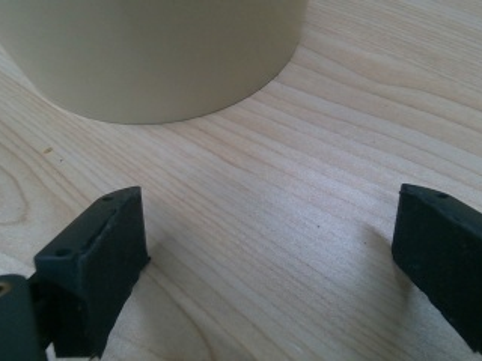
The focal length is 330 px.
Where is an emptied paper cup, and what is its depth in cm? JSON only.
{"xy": [136, 62], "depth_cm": 10.1}
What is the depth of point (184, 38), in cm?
9.8
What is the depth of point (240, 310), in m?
0.094
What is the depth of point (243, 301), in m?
0.095
